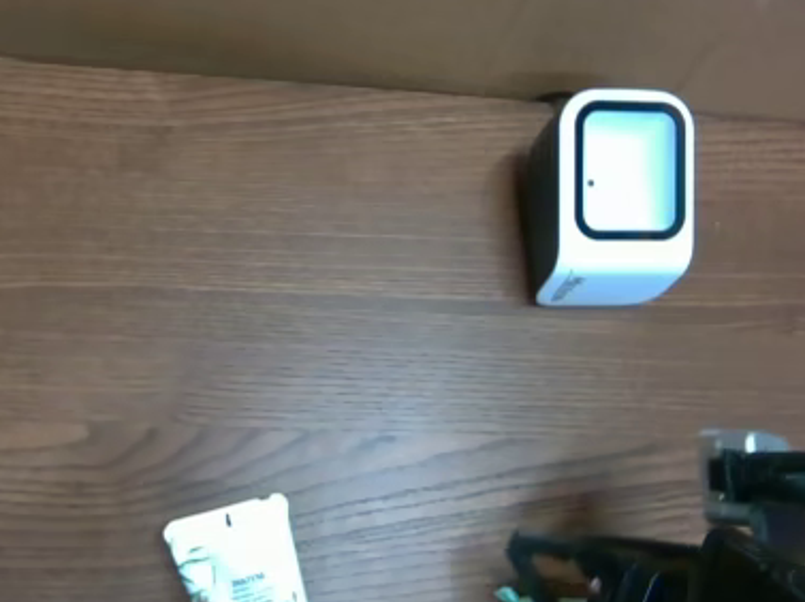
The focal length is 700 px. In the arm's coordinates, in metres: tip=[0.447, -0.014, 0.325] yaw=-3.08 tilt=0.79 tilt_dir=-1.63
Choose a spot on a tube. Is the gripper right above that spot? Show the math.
Tube: at (231, 543)
Spot straight below the gripper: (245, 557)
Error right in the image ~ -0.008 m
Error up in the image ~ 0.007 m
Image right, in the arm's axes = (cos(yaw), sin(yaw)) = (cos(-3.08), sin(-3.08)) = (-0.998, -0.062)
Image up, in the arm's axes = (-sin(yaw), cos(yaw)) = (0.062, -0.998)
Move = error right * image right + error up * image up = -0.008 * (-0.998, -0.062) + 0.007 * (0.062, -0.998) = (0.008, -0.006) m
Target = tip + move = (0.447, -0.014) + (0.008, -0.006) = (0.455, -0.020) m
Distance to move = sqrt(0.008**2 + (-0.006)**2) = 0.010 m
Lined up (within 0.02 m)? 0.010 < 0.02, so yes
